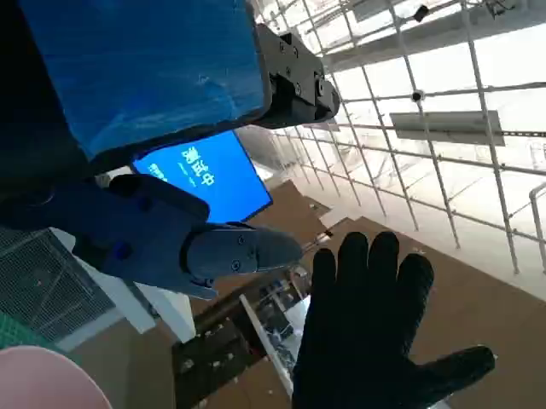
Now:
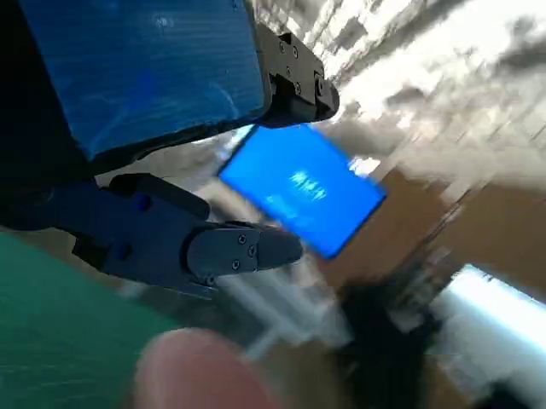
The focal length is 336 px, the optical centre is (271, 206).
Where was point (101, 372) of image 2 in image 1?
out of view
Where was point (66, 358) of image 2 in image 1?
out of view
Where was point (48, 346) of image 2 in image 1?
out of view
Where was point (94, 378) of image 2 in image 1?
out of view
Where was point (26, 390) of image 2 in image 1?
out of view
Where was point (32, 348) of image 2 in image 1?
out of view
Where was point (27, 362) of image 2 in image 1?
out of view
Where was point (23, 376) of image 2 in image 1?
out of view
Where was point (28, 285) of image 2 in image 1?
out of view
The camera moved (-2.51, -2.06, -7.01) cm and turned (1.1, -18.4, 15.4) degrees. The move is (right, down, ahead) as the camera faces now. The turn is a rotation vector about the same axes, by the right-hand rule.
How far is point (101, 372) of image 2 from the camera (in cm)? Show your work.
Same point in image 1: out of view, so can't triangulate
Estimated depth ≈ 37.7 cm
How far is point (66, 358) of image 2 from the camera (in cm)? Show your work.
Same point in image 1: out of view, so can't triangulate
Estimated depth ≈ 35.2 cm
